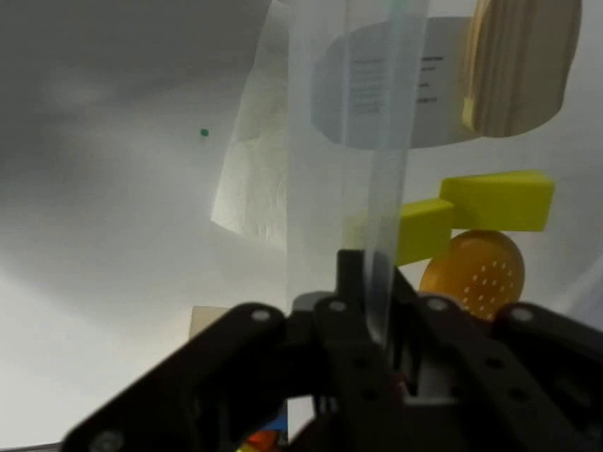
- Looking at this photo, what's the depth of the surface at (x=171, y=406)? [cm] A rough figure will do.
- Roughly 9 cm from the viewpoint.
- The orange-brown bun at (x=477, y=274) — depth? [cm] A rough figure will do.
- Roughly 24 cm from the viewpoint.
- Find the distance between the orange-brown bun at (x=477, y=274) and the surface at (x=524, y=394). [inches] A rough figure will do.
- Somewhere around 6 in.
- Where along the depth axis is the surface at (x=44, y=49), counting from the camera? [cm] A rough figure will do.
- Around 37 cm.
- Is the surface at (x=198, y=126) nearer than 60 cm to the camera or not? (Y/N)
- Y
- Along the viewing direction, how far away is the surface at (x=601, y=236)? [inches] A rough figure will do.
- The depth is 20 in.
